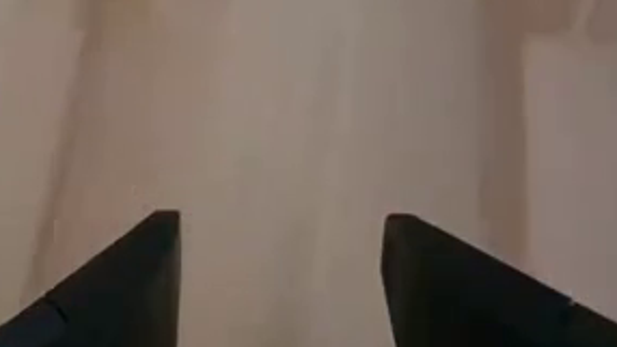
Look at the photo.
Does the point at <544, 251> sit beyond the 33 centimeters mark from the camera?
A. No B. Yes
A
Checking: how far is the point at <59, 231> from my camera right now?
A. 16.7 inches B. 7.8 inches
B
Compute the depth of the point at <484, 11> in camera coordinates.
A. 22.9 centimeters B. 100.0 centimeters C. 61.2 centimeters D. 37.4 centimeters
A
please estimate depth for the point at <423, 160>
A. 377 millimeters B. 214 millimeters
B
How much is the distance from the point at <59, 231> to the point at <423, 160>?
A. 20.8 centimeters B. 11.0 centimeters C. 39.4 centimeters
B
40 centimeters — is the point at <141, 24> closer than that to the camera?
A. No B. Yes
B
